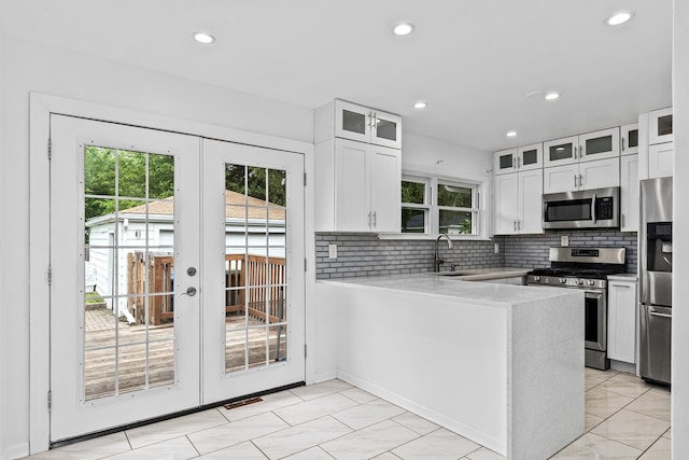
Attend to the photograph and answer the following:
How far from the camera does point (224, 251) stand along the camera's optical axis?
10.2 ft

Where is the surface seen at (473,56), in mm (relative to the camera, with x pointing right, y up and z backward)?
(821, 1107, -2617)

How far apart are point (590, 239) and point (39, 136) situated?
517 centimetres

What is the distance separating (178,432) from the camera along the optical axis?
2650 mm

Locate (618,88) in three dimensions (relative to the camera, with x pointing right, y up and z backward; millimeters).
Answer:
(2079, 1070, -3111)

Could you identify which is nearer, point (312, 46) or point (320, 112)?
point (312, 46)

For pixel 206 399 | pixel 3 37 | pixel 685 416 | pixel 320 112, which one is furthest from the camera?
pixel 320 112

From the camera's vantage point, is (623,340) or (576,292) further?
(623,340)

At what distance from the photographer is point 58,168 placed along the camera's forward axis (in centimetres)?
247

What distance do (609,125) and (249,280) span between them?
3.78 meters

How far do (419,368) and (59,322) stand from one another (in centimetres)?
234

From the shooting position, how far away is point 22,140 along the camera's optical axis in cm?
237

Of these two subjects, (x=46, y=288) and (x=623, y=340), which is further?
(x=623, y=340)

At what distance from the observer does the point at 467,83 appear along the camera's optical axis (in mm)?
3053

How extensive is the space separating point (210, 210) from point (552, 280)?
355 cm

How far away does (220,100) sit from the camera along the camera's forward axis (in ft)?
10.2

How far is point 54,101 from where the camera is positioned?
2457 millimetres

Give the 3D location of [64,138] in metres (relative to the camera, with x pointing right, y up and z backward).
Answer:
(-1.70, 0.56, -2.49)

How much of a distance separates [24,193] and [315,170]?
6.70 feet

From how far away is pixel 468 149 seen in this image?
500 cm

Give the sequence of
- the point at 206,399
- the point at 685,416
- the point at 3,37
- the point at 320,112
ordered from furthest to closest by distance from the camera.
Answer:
1. the point at 320,112
2. the point at 206,399
3. the point at 3,37
4. the point at 685,416

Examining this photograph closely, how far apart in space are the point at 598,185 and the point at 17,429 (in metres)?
5.18

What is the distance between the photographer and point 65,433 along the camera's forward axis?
2.47 m
